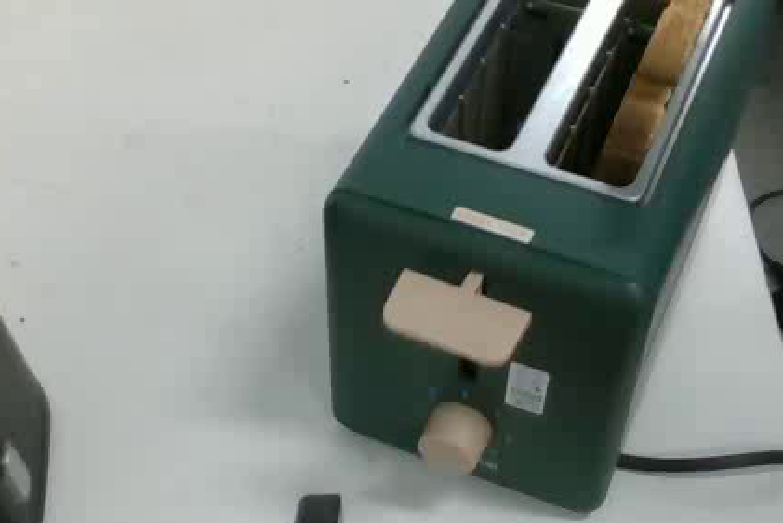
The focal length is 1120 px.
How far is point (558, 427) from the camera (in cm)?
46.0
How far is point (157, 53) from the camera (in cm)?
71.2
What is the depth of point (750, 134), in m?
1.504
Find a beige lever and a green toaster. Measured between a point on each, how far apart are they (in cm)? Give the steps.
Beige lever: pixel (445, 317), depth ≈ 39.8 cm
Green toaster: pixel (503, 280), depth ≈ 40.4 cm
Gap in the image plane ≈ 2.5 cm
Depth gap = 40.4 - 39.8 = 0.6 cm
Total distance = √(gap in the image plane² + depth gap²) = √(2.5² + 0.6²) = 2.6 cm
